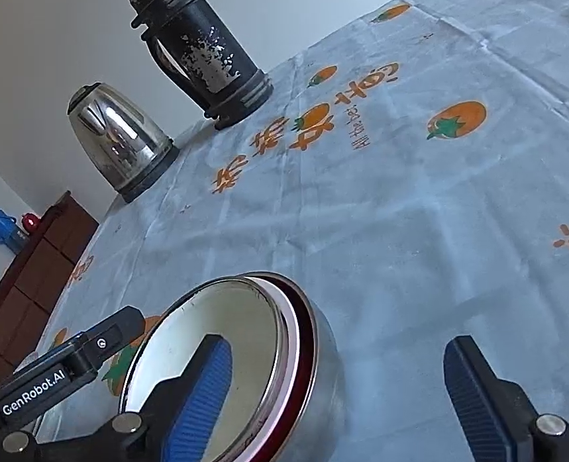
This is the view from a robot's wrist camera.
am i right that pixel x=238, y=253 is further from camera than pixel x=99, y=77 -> No
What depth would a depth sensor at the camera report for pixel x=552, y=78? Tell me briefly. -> 26.7 cm or so.
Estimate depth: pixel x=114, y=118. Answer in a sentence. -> The depth is 74.2 cm.
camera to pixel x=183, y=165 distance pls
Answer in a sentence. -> It's 73.6 cm away.
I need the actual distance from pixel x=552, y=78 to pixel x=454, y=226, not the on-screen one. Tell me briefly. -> Estimated: 17.4 cm.
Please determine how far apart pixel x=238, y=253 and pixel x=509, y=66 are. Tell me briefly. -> Best guess: 31.1 cm.
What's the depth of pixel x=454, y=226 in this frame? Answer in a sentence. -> That's 23.4 cm.
